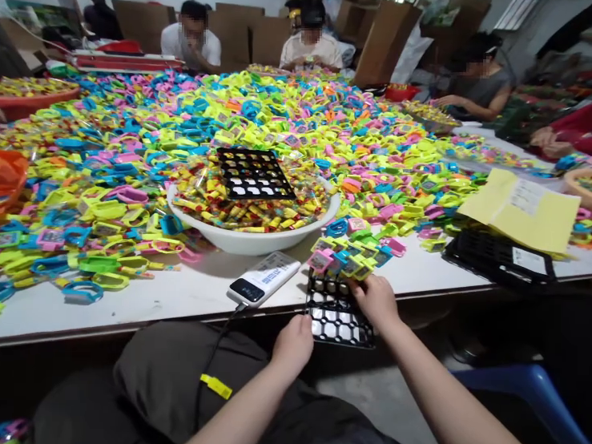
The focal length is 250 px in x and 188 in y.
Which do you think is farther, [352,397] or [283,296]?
[352,397]

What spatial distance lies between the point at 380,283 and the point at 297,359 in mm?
212

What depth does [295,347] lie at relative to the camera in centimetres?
37.0

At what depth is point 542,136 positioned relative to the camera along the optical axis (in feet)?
4.324

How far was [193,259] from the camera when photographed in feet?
1.571

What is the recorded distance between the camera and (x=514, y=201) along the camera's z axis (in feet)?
2.307

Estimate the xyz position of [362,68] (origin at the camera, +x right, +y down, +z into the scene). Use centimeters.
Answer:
(45.2, -140.5, 176.1)

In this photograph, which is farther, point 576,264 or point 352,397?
point 352,397

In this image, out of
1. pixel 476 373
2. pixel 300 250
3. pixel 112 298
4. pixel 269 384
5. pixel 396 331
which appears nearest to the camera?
pixel 269 384

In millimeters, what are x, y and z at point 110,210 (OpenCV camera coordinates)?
(-370, -29, 472)

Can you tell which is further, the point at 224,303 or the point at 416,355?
the point at 224,303

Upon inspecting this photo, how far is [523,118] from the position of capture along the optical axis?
3.053 metres

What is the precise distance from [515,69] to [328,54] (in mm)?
4226

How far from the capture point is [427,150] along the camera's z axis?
0.953 meters

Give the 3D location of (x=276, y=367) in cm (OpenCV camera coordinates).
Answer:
(-2.9, 27.0, 34.4)

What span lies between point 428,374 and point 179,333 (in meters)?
0.339

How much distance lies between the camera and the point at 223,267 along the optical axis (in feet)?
1.633

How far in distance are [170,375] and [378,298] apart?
33.0 centimetres

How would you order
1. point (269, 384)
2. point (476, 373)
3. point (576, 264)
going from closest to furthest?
point (269, 384), point (576, 264), point (476, 373)

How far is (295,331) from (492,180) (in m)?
0.754

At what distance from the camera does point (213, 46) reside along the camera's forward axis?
1857mm

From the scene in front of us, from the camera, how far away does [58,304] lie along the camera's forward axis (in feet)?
1.296

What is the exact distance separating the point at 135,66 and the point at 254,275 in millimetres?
1443
